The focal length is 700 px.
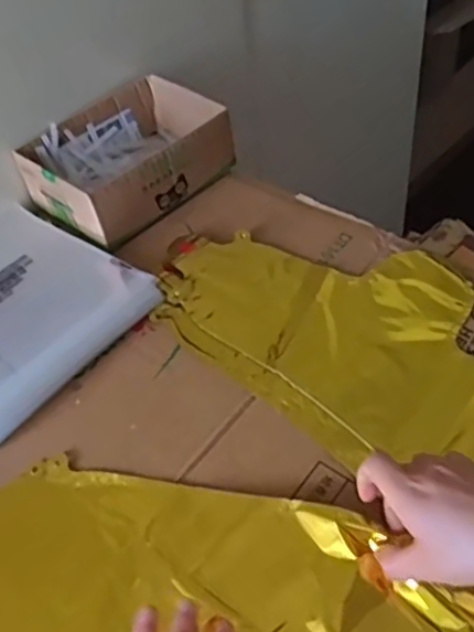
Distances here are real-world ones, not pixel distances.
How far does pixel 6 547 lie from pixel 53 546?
3.3cm

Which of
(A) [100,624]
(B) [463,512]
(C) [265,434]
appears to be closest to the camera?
(B) [463,512]

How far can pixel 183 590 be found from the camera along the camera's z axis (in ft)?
1.524

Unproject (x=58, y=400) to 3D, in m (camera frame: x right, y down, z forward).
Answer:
(-0.144, 0.069, 0.583)

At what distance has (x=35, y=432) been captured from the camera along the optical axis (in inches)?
22.19

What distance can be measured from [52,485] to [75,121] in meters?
0.397

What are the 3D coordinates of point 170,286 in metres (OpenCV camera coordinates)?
(-0.061, -0.028, 0.653)

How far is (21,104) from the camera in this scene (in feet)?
2.497

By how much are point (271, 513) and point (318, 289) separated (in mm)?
220

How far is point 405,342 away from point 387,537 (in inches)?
6.95

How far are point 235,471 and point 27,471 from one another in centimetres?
15.7

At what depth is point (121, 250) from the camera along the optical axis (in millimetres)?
691

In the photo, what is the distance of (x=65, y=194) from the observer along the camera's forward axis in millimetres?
673

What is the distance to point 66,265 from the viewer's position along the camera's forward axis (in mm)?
669

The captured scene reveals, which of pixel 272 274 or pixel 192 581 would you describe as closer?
pixel 192 581

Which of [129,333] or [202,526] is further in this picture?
[129,333]

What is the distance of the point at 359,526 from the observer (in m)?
0.467

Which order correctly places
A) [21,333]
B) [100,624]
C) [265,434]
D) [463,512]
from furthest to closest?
[21,333]
[265,434]
[100,624]
[463,512]

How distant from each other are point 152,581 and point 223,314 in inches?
9.36

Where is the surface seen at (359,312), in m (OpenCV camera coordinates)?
(0.108, -0.003, 0.602)

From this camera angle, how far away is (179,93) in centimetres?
75.2

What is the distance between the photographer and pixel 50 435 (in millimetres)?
561
